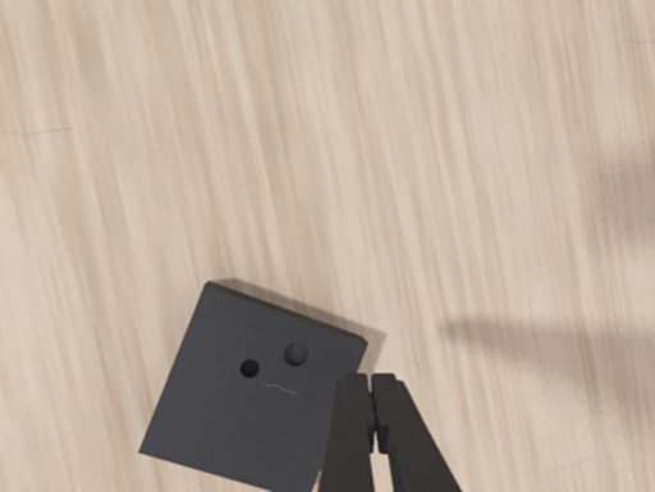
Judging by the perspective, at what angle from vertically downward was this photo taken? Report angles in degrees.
9
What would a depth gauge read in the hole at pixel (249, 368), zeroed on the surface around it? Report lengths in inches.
0.3
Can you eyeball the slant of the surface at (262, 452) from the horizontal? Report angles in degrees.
0
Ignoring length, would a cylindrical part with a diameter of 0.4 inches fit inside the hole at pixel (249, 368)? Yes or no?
no
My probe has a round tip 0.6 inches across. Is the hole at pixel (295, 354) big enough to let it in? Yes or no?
no
